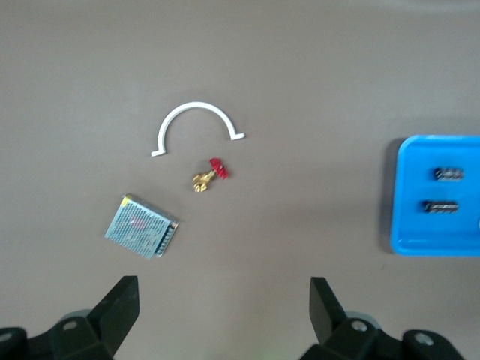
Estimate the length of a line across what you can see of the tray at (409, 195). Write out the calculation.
True size ≈ 26.3 cm
Edge pixels: (435, 255), (436, 136)
Apparent size = √((436 − 435)² + (255 − 136)²) = 119 px
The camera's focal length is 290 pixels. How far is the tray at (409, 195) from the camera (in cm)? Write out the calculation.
Distance = focal length × true size / apparent size = 290 × 26.3 / 119 = 64.1 cm
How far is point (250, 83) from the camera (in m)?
0.618
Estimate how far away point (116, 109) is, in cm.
62.2
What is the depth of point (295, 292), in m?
0.685
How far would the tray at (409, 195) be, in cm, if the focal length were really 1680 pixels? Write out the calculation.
Distance = focal length × true size / apparent size = 1680 × 26.3 / 119 = 371.3 cm
